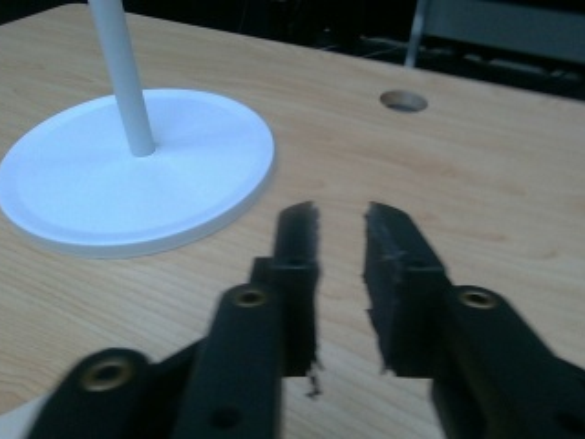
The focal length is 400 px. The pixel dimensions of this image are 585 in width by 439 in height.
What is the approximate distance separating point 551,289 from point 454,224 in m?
0.072

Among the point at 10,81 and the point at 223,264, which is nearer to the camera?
the point at 223,264

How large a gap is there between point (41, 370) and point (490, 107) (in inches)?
17.02

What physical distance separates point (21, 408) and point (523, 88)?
2.027 metres

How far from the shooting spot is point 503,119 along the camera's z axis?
1.264ft

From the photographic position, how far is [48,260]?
25.3cm

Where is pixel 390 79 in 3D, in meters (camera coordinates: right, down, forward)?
(0.111, -0.158, 0.446)

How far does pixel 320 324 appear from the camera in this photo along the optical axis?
0.222 meters

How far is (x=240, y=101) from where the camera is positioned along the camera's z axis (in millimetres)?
404

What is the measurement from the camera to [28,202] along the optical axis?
27.7 cm

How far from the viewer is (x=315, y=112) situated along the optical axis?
390 millimetres

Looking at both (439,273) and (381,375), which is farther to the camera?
(381,375)

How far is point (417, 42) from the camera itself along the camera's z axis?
5.074 feet

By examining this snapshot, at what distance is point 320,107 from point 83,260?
0.257 metres

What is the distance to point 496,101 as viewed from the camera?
0.411 metres

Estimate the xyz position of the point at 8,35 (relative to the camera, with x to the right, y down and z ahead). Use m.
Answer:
(-0.373, -0.241, 0.525)

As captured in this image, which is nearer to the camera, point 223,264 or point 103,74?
point 223,264

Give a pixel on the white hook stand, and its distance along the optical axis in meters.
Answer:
(134,171), 0.305 meters
